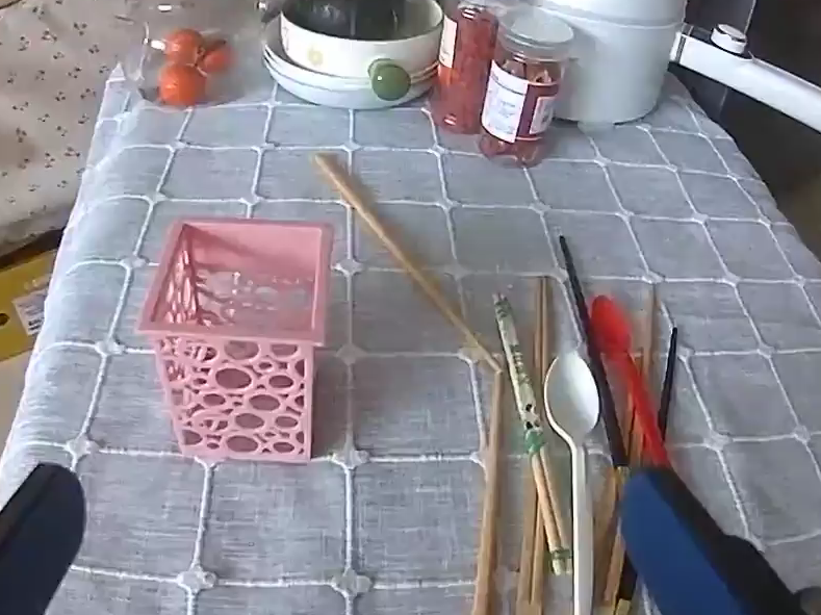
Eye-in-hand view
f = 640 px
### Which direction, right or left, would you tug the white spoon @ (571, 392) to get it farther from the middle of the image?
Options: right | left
right

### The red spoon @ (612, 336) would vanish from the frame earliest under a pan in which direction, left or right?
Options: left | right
left

